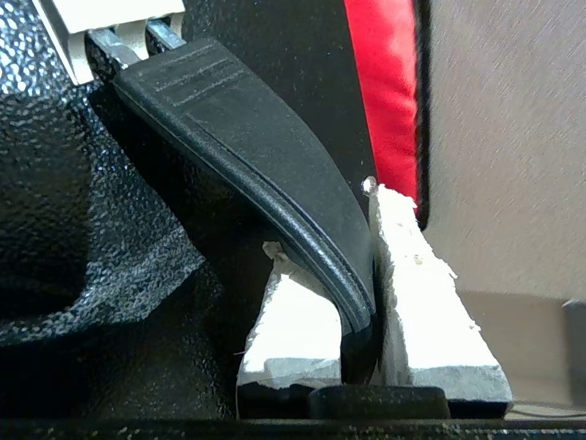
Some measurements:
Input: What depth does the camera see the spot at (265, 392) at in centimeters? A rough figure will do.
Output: 7
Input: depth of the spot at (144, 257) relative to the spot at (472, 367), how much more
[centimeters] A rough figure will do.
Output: 3
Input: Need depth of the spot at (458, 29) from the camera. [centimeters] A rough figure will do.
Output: 24
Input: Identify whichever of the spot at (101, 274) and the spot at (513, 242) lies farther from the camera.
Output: spot at (513, 242)
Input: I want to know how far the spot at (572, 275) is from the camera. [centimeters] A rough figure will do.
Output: 31
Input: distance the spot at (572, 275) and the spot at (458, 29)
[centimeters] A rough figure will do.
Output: 22
